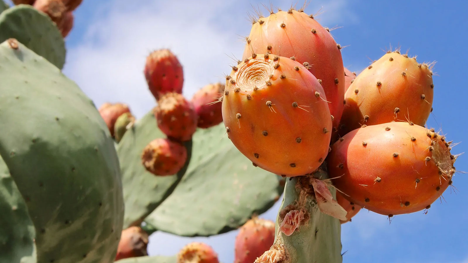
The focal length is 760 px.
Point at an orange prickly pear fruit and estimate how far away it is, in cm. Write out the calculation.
Pixel: (302, 50)
Edges: (260, 17), (343, 88)
Size in pixels = sqrt((343 - 260)^2 + (88 - 17)^2) = 109 px
Actual size: about 6.2 cm
Depth = focal length * actual size / size in pixels = 760 * 6.2 / 109 = 43.2 cm
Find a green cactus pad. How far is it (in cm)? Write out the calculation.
Pixel: (216, 189)
Edges: (156, 228), (252, 166)
Size in pixels = sqrt((252 - 156)^2 + (228 - 166)^2) = 114 px
Actual size: about 13.0 cm
Depth = focal length * actual size / size in pixels = 760 * 13.0 / 114 = 86.7 cm
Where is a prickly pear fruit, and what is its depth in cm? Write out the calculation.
Pixel: (392, 167)
Edges: (328, 166), (454, 168)
Size in pixels = sqrt((454 - 328)^2 + (168 - 166)^2) = 126 px
Actual size: about 6.8 cm
Depth = focal length * actual size / size in pixels = 760 * 6.8 / 126 = 41.0 cm
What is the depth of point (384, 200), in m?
0.413
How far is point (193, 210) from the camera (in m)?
0.874
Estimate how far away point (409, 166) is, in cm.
40.5
